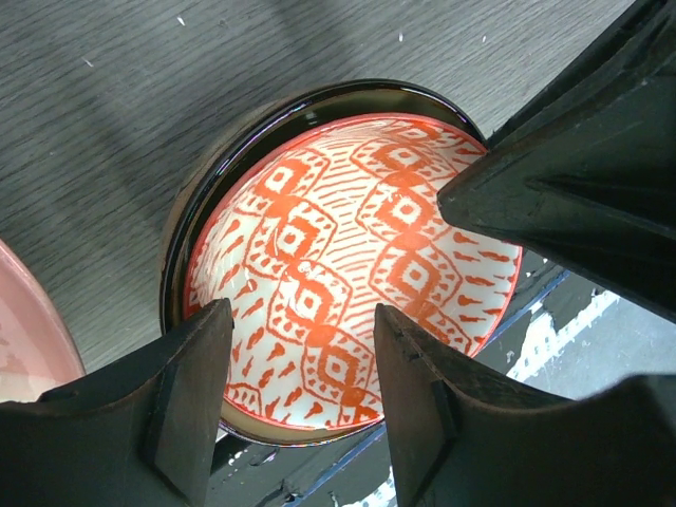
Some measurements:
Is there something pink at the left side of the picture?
Yes, there is
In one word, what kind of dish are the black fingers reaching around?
Bowl
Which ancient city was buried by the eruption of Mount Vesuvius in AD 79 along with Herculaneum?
Pompeii
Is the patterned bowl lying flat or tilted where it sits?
Tilted
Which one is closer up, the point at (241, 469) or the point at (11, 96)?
the point at (11, 96)
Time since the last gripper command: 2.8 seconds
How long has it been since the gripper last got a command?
2.8 seconds
